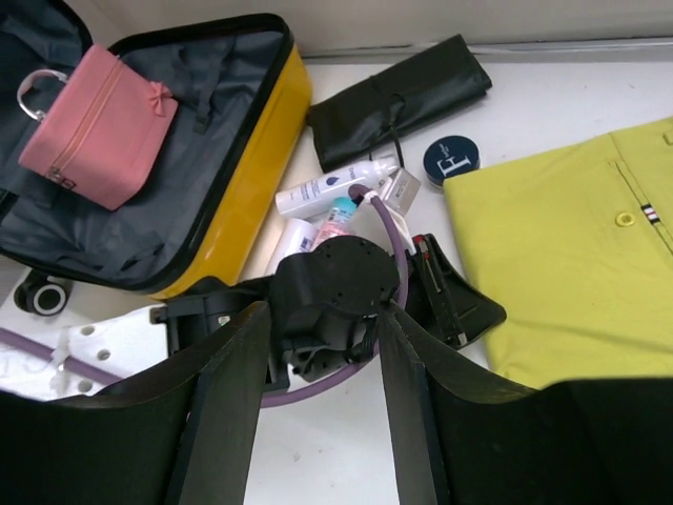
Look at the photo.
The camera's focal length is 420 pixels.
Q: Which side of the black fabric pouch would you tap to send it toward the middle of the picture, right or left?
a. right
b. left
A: a
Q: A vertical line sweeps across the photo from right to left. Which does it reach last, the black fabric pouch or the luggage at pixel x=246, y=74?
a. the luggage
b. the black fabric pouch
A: a
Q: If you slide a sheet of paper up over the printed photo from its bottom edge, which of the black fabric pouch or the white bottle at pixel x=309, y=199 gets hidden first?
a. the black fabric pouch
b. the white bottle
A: b
